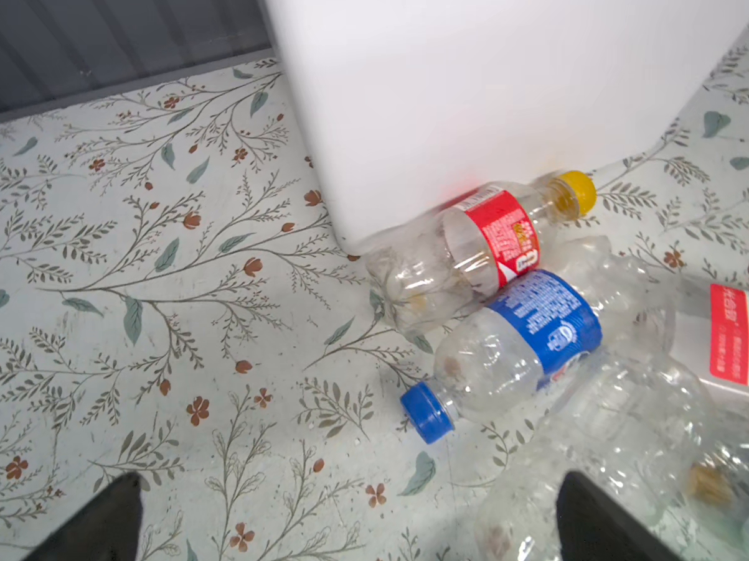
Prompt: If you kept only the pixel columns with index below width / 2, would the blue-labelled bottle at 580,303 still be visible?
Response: No.

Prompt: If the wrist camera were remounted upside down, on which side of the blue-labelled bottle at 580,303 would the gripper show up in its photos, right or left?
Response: Right.

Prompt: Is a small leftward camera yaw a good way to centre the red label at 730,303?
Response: No.

